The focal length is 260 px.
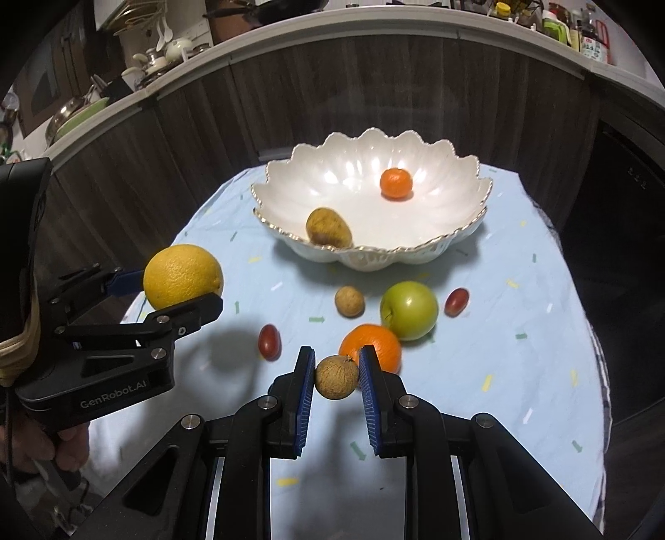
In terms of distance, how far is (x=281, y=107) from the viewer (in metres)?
0.56

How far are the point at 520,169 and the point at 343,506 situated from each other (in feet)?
2.57

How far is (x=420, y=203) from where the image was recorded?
12.37 inches

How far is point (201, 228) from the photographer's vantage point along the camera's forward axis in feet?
1.16

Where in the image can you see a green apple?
(410, 310)

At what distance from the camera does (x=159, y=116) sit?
23.45 inches

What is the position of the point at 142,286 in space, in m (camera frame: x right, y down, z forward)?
(-0.146, 0.000, 0.153)

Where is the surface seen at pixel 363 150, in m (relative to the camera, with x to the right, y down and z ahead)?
(0.043, -0.214, 0.363)

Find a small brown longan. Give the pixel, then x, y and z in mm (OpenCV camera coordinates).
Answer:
(336, 377), at (0, 38, 103)

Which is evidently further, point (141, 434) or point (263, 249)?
point (263, 249)

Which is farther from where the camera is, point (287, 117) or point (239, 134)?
point (239, 134)

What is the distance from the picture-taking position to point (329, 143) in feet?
1.18

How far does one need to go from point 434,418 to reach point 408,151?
0.38 meters

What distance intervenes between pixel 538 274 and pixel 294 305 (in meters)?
0.27

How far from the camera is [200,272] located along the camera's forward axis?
5.63 inches

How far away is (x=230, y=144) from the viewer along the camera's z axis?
0.68 m

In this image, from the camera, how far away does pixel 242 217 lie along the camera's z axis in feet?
1.17

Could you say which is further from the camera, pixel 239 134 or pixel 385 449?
pixel 239 134

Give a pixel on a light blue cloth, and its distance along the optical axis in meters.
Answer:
(519, 374), 0.165 meters

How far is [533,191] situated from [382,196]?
1.870 ft
